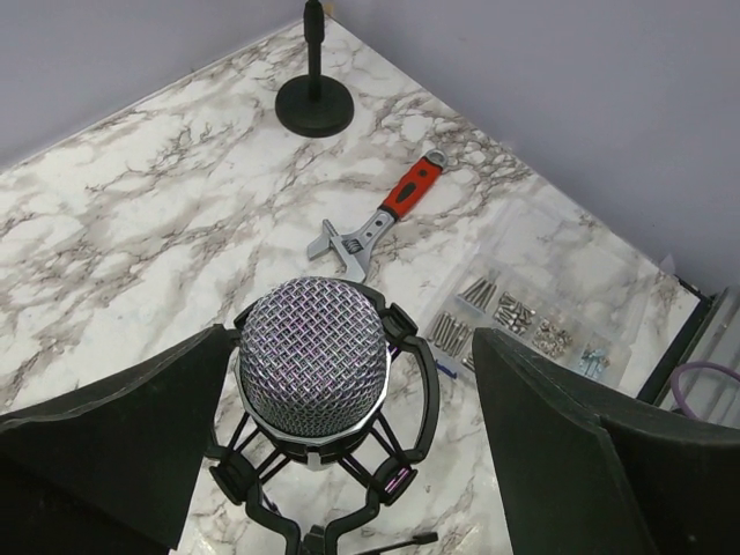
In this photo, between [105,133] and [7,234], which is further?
[105,133]

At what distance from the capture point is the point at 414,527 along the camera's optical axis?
42.0 cm

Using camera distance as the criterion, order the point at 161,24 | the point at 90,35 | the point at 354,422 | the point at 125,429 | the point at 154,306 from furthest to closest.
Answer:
the point at 161,24
the point at 90,35
the point at 154,306
the point at 354,422
the point at 125,429

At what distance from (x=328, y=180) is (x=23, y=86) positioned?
0.36 meters

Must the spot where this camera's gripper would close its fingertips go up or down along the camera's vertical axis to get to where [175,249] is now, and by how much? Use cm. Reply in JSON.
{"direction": "up", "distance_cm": 5.8}

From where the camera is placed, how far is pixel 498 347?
0.12m

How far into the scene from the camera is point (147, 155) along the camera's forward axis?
1.879ft

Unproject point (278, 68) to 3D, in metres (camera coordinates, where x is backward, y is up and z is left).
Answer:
(-0.670, 0.319, 0.142)

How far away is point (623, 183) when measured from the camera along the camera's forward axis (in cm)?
59.6

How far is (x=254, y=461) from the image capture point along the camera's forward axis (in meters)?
0.43

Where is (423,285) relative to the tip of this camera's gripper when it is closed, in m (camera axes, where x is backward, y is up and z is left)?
(-0.386, 0.016, -0.066)

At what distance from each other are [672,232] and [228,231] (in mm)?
569

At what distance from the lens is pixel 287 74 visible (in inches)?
26.22

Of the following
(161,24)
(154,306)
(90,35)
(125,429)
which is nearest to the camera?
(125,429)

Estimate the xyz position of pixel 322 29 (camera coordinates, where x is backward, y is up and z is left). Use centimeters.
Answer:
(-53.0, 29.9, 6.0)

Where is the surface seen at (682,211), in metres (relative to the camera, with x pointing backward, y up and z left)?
(-0.564, 0.091, -0.390)

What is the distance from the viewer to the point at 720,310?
568 millimetres

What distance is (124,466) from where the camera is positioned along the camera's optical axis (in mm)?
86

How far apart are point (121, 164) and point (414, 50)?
0.46 m

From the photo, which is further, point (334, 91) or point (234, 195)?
point (334, 91)

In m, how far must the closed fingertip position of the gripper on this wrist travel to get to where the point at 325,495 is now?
0.33

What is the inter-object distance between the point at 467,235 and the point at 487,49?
10.47 inches

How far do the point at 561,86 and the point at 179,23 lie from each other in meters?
0.51

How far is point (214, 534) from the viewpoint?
39.9cm

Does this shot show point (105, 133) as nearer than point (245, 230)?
No

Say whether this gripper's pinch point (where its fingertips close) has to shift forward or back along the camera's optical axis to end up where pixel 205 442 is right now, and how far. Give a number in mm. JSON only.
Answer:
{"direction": "back", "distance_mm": 21}

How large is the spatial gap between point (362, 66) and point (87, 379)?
56.3 cm
